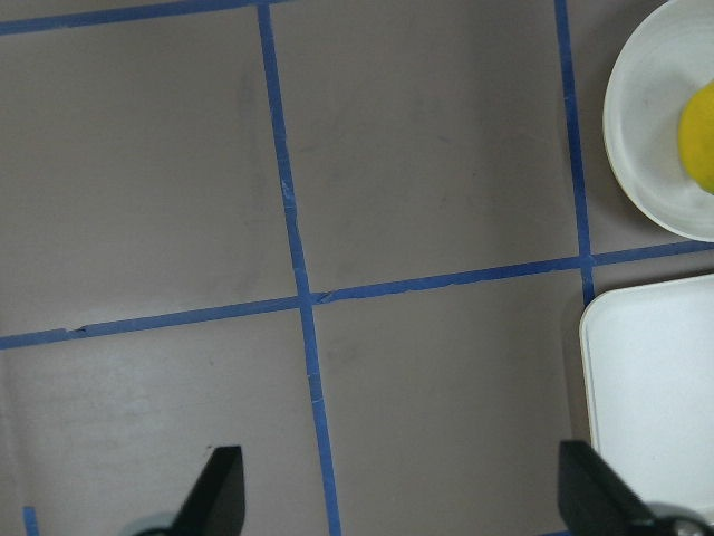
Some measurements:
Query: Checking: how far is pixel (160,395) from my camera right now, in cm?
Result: 42.2 cm
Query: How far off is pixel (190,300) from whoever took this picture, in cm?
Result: 41.7 cm
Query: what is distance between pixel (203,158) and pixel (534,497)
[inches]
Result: 15.7 in
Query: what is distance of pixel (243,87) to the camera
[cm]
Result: 40.5 cm
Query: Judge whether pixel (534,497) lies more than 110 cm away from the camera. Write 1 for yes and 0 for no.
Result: 0
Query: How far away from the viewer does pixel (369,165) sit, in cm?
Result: 41.6 cm
